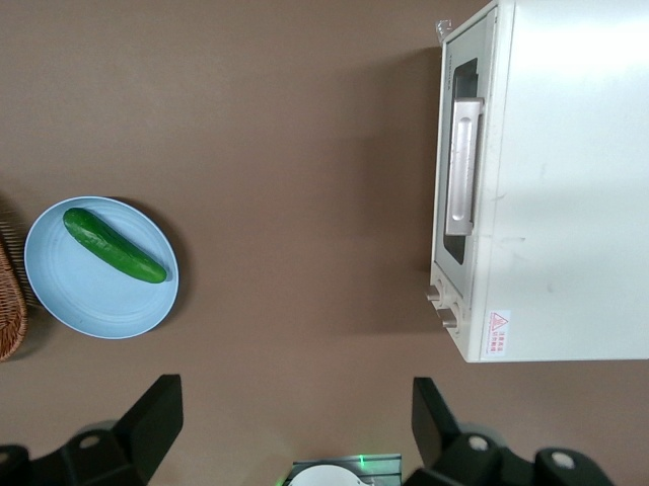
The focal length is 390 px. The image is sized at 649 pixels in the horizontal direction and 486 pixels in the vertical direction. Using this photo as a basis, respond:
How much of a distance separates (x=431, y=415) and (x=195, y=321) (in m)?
0.58

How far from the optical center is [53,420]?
67.7 centimetres

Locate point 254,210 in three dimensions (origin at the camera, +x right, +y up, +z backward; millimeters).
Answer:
(-111, 50, -579)

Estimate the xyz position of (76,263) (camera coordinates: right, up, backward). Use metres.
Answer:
(-0.383, -0.031, -0.588)

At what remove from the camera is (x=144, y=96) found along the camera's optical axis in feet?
1.74

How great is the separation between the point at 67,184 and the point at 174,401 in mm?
558

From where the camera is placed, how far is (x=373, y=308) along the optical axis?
24.73 inches

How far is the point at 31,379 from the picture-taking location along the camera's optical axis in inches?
25.68

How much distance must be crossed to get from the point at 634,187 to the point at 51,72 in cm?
70.4

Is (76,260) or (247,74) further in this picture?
(76,260)

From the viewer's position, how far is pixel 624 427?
702mm

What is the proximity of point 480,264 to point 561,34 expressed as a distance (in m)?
0.21

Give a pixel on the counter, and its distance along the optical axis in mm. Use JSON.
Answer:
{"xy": [284, 122], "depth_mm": 545}

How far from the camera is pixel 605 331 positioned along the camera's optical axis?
1.354 ft

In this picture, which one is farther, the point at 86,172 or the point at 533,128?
the point at 86,172

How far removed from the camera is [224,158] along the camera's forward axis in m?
0.56

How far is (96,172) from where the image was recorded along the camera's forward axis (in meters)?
0.56

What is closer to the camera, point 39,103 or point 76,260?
point 39,103
